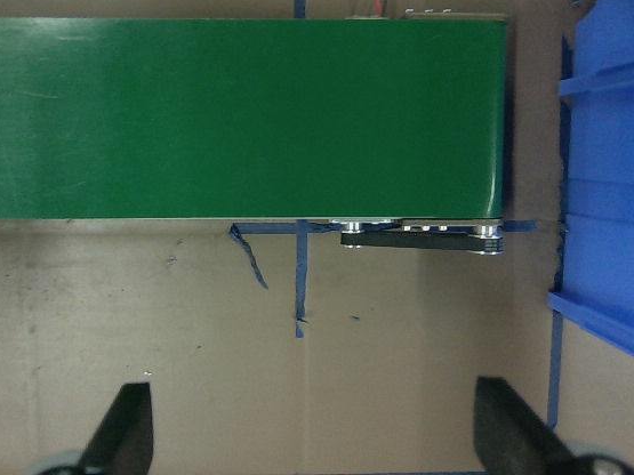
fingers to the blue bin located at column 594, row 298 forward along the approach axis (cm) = 26.8
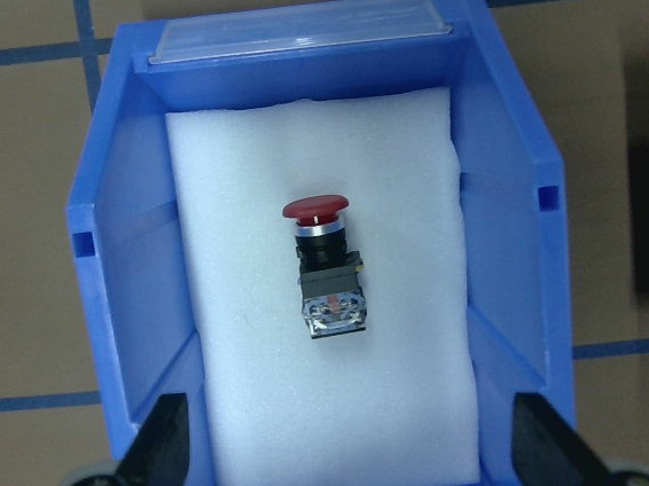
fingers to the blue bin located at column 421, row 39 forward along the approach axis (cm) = 13.0
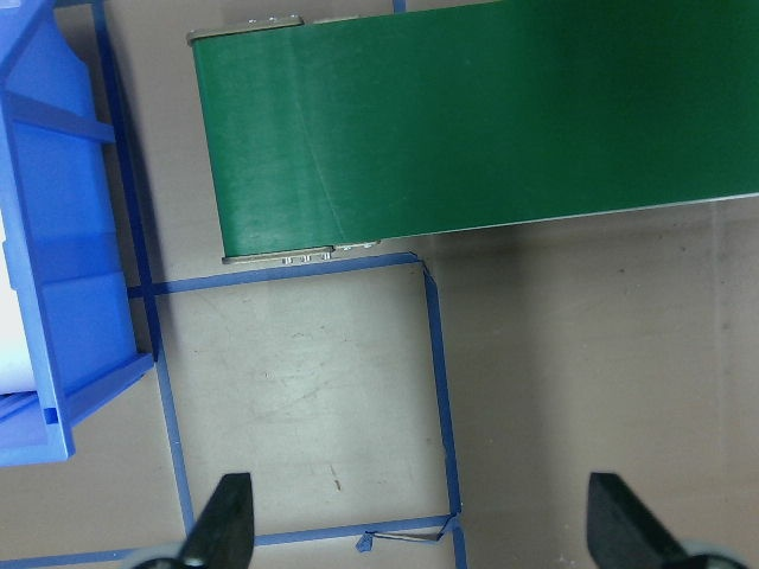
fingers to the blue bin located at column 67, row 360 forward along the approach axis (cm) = 20.4
